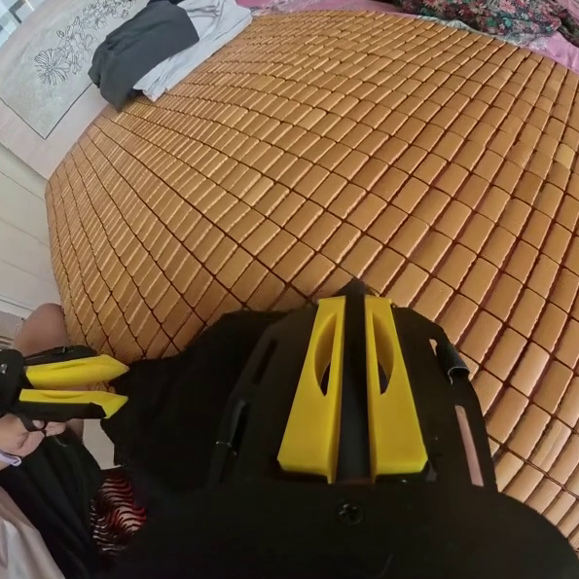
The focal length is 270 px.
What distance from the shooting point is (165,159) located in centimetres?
42.9

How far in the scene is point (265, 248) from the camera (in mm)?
289

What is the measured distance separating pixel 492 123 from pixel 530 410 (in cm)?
32.8

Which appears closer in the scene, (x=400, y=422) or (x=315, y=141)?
(x=400, y=422)

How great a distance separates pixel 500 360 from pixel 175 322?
0.325m

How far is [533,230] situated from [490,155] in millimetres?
103

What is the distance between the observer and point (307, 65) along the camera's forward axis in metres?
0.393

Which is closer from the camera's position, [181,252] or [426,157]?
[426,157]

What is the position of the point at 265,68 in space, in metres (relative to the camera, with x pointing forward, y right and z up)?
(0.433, -0.067, 0.420)

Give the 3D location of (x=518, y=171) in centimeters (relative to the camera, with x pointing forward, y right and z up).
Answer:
(21.2, 24.1, 13.4)

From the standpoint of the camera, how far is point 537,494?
0.119 m

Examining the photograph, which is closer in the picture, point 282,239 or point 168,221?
point 282,239

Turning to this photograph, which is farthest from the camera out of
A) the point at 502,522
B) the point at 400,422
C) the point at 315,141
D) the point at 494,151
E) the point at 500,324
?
the point at 315,141

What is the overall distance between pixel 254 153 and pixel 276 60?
27.7cm

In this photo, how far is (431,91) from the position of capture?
11.29 inches

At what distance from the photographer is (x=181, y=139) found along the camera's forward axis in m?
0.440

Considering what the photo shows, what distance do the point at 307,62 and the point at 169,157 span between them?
0.291 m

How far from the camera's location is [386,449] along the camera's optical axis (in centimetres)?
5.6

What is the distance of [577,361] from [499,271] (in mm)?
111

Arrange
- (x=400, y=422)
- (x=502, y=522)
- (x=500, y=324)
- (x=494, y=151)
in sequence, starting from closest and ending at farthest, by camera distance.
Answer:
(x=502, y=522) < (x=400, y=422) < (x=500, y=324) < (x=494, y=151)

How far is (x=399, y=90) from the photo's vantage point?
1.004ft

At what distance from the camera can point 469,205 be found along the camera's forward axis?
224 millimetres

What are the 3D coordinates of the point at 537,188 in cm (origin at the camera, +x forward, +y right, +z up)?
(19.8, 25.5, 11.3)
